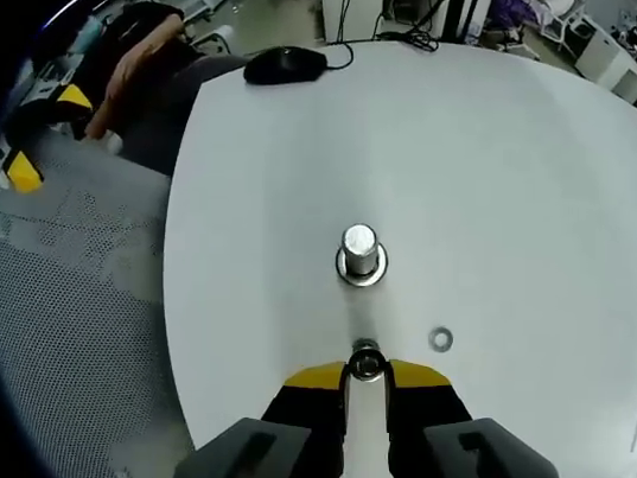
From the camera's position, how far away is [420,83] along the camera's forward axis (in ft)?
0.776

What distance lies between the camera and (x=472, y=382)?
14.0 cm

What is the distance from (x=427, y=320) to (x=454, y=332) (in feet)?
0.079

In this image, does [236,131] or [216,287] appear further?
[236,131]

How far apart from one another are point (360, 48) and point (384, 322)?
1.148 ft

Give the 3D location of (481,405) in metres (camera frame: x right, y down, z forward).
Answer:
(0.122, 0.130, 0.132)

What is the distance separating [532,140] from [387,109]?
0.174 metres

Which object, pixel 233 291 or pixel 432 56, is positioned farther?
pixel 432 56

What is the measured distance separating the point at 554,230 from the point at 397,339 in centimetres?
18.6

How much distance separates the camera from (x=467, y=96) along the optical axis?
8.71 inches

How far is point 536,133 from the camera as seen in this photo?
0.633ft

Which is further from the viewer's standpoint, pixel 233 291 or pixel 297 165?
pixel 297 165

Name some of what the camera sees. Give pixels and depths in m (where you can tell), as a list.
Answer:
- mesh chair [69, 324]
- mouse [285, 64]: 0.251 m
- washer [367, 361]: 0.115 m
- stud [361, 253]: 0.119 m

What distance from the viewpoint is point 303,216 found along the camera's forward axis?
206mm

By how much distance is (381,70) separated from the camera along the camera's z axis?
0.828 ft

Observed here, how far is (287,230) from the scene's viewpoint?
0.204 metres

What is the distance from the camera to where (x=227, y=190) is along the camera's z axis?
229 mm

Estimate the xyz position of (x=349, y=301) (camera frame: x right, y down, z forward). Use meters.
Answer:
(0.022, 0.046, 0.178)
